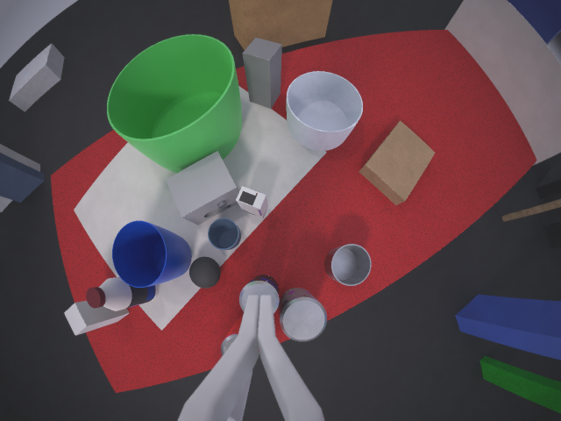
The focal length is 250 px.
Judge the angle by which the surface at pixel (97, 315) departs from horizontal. about 90 degrees
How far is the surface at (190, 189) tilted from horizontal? about 0 degrees
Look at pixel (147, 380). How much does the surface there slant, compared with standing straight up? about 90 degrees
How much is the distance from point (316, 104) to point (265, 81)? about 14cm
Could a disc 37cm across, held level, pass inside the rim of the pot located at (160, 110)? no
